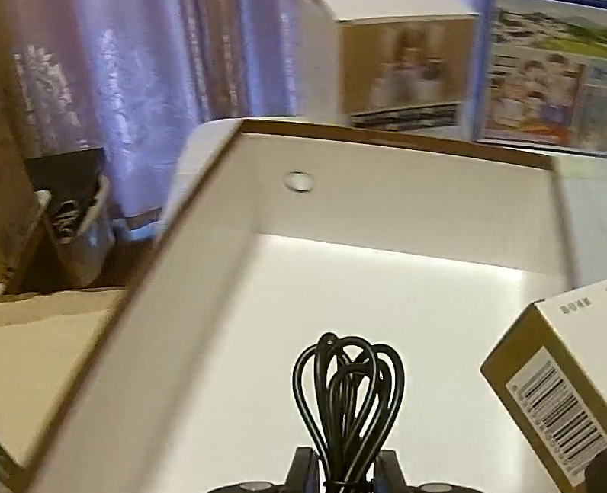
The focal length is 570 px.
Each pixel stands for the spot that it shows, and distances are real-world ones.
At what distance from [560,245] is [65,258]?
1.324m

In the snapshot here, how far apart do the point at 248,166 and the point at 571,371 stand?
355mm

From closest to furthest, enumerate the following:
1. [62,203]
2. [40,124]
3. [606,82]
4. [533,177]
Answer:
[533,177] → [606,82] → [62,203] → [40,124]

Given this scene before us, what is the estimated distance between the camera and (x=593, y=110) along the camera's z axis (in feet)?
1.890

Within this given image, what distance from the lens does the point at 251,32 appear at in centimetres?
141.0

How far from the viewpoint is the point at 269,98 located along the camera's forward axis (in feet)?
5.050

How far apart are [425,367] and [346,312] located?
7.9 cm

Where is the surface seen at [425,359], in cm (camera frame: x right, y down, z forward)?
(8.8, 8.1, 40.0)

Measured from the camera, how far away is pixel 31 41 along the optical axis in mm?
1409

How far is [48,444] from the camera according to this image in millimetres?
238

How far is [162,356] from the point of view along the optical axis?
35.2 cm

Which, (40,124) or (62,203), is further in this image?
(40,124)

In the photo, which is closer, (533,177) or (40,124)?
(533,177)

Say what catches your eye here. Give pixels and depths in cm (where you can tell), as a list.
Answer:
- white photo box [390,57]: 47.6 cm
- tall blue milk case [592,45]: 52.8 cm
- coiled black USB cable [350,395]

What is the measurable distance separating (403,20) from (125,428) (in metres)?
0.383

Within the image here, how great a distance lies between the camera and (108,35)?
1.434 m

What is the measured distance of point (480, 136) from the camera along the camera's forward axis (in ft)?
2.058

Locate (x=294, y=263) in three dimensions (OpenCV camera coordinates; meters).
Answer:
(-0.008, 0.014, 0.486)
